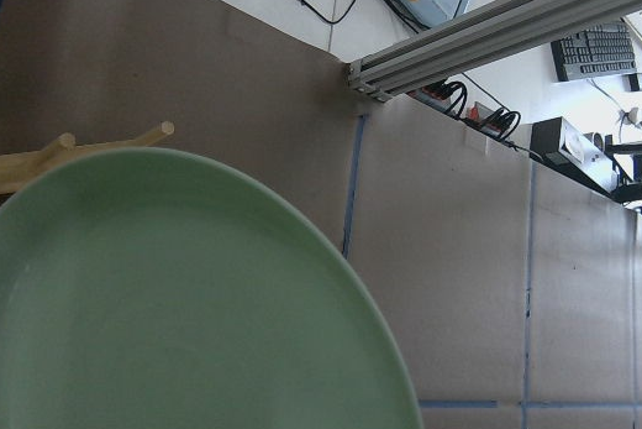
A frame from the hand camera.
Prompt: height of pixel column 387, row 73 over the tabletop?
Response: about 6.6 centimetres

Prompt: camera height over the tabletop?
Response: about 53.2 centimetres

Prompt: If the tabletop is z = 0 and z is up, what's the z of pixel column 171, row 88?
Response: about 0.0 centimetres

